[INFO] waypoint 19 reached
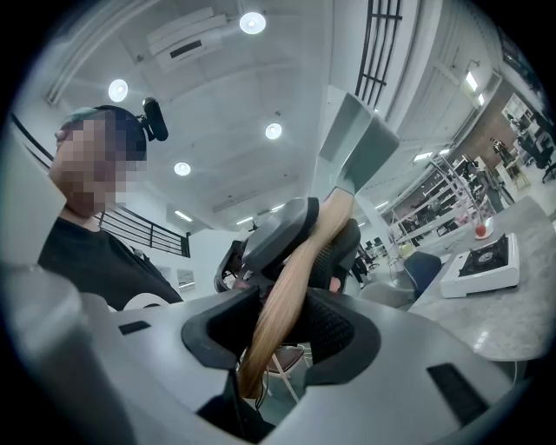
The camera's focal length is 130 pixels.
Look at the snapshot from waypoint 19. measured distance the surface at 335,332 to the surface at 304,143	5.2 m
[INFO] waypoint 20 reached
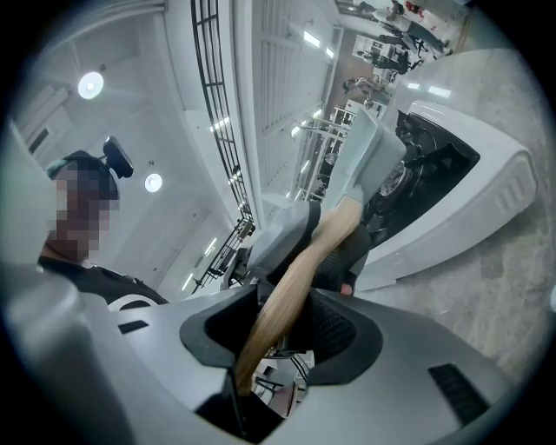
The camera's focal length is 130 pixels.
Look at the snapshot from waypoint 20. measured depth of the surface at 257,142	2.2 m
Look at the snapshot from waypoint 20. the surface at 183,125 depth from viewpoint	2.6 m
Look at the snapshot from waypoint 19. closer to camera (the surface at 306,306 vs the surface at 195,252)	The surface at 306,306
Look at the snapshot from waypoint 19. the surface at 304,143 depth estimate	4.3 m
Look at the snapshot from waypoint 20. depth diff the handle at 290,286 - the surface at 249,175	-2.9 m
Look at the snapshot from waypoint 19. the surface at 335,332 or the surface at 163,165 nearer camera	The surface at 335,332
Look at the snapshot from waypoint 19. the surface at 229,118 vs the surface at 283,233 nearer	The surface at 283,233
